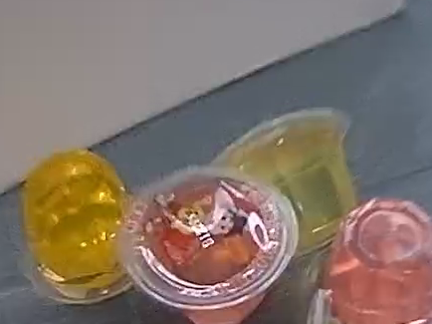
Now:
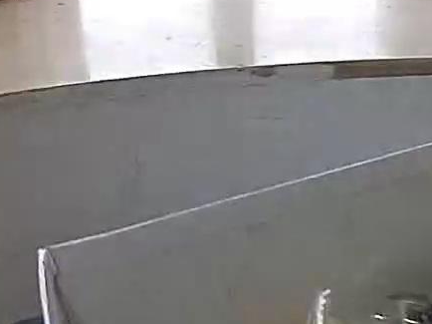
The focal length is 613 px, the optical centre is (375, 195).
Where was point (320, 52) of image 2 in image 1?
out of view
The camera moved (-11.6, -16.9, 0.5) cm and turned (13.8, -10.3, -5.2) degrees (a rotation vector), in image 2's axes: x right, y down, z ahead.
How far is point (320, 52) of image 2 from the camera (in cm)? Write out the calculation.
Match in image 1: out of view, so can't triangulate
Depth by eye ≈ 41.9 cm
